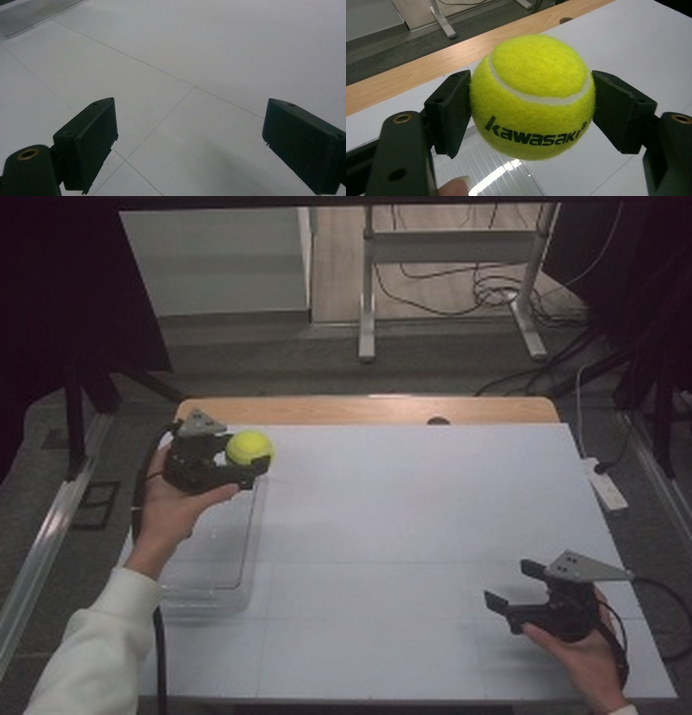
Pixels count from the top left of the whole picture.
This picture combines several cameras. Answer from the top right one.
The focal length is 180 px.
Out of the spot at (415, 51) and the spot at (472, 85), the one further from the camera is the spot at (415, 51).
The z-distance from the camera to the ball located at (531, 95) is 8.1 centimeters.
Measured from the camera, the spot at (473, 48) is 41.9 centimeters away.
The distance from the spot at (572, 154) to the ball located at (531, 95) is 20.4 centimeters.
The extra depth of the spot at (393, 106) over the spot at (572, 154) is 4.8 centimeters.
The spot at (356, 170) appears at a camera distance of 6.4 centimeters.
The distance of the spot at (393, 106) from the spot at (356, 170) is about 28.3 centimeters.
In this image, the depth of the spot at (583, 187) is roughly 22.9 centimeters.
